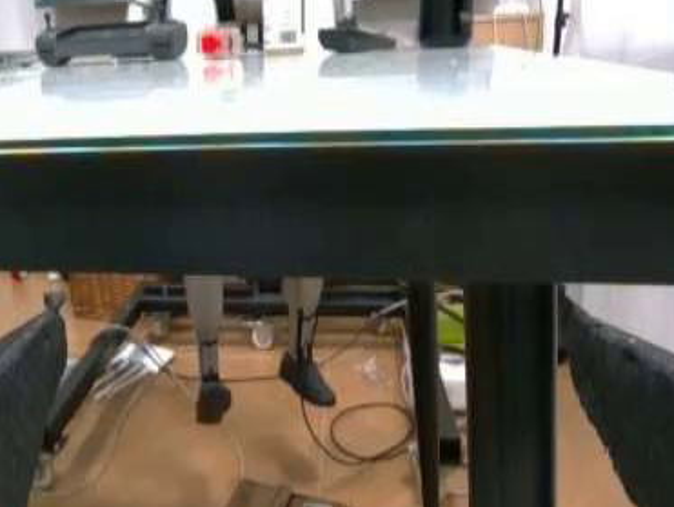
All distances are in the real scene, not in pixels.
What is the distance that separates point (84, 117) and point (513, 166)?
200 mm

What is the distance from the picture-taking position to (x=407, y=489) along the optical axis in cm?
143.9

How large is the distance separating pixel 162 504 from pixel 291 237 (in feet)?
4.170

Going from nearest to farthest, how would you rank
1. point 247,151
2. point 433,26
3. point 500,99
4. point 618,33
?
point 247,151 < point 500,99 < point 433,26 < point 618,33

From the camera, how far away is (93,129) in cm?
24.4

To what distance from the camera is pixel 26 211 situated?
0.242 m

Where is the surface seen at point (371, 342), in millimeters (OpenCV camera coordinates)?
(114, 240, 2142)

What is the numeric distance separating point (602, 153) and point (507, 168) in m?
0.031

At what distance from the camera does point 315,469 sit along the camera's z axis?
149.8 centimetres

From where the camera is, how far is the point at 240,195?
234 mm

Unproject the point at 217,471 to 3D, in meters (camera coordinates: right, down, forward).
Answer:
(-0.311, 0.420, 1.470)

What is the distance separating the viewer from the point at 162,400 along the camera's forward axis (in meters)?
1.755

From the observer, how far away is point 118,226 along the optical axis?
0.242 m

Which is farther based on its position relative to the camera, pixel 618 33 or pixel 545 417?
pixel 618 33

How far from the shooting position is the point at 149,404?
1737mm

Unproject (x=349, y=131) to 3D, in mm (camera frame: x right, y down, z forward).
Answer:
(4, -34, 227)

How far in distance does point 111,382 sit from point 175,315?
364 millimetres

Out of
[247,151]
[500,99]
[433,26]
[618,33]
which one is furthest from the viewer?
[618,33]

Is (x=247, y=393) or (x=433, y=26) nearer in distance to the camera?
(x=433, y=26)

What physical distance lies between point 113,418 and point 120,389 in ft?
0.487

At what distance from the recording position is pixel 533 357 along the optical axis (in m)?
0.317

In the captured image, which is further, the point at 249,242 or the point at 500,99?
the point at 500,99

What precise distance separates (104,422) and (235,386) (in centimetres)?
41.9
